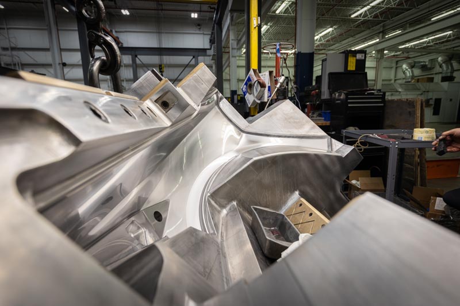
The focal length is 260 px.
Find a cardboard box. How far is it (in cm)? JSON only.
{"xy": [364, 182], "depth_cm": 248.3}
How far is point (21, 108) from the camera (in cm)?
49.3
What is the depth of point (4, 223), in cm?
43.6
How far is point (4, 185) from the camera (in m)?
0.448
